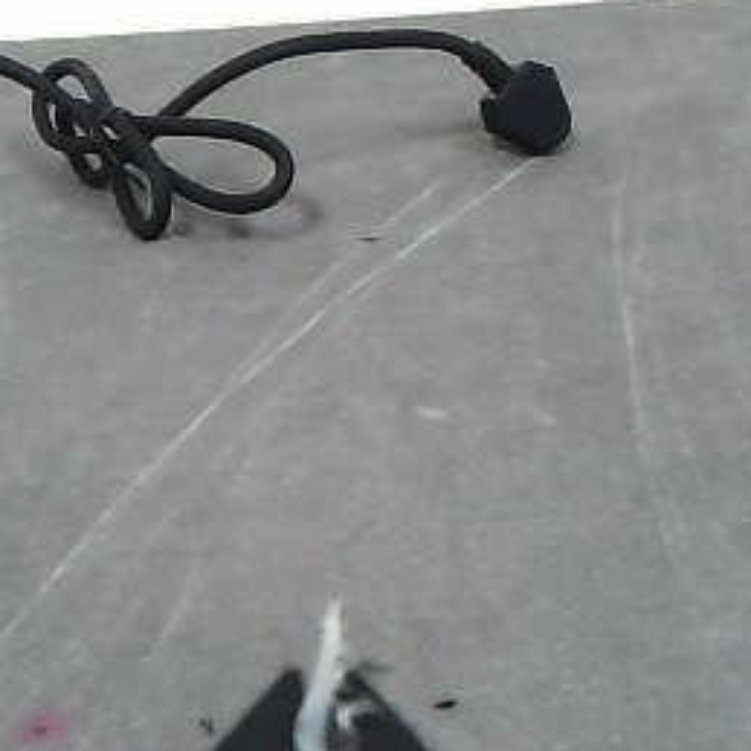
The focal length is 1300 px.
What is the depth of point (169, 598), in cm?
31.9
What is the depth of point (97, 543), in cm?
33.8
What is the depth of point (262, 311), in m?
0.441
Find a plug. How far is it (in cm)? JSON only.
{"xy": [523, 117], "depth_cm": 53.5}
